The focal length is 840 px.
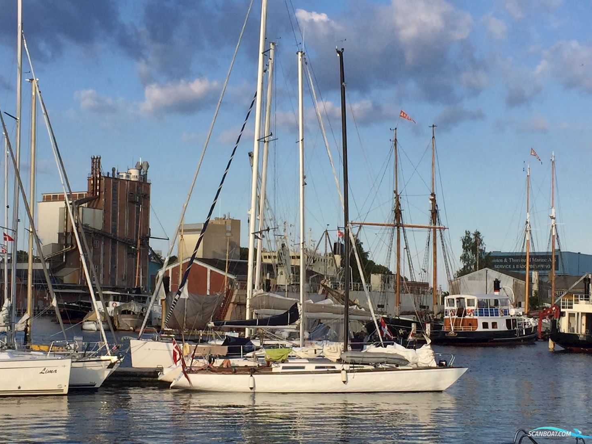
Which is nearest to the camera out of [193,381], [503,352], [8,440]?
[8,440]

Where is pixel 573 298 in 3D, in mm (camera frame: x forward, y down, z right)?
(73815, 6723, 24407)

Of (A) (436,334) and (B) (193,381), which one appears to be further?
(A) (436,334)

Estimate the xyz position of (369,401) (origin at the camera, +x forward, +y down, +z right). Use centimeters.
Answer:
(3165, 677, 275)

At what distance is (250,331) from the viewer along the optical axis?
4024 centimetres

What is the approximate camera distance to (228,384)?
1282 inches

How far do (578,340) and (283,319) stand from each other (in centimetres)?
4065

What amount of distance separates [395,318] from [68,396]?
155 ft

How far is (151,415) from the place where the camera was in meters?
28.7

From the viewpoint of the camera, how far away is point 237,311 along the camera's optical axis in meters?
53.5

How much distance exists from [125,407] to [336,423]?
8.27 metres

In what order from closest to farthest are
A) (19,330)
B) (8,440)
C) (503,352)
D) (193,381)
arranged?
(8,440) < (193,381) < (19,330) < (503,352)

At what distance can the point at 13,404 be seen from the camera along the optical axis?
29.7 metres

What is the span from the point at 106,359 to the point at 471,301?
1983 inches

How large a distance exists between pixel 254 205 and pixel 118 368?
32.5 ft

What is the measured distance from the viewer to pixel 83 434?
81.5ft

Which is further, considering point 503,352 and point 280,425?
point 503,352

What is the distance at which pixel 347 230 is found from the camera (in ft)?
116

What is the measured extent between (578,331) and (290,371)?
1810 inches

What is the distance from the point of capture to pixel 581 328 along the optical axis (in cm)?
7125

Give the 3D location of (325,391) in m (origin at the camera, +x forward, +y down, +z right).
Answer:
(32.57, 6.57, 1.13)

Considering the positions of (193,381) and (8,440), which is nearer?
(8,440)

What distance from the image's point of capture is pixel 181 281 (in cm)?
4242
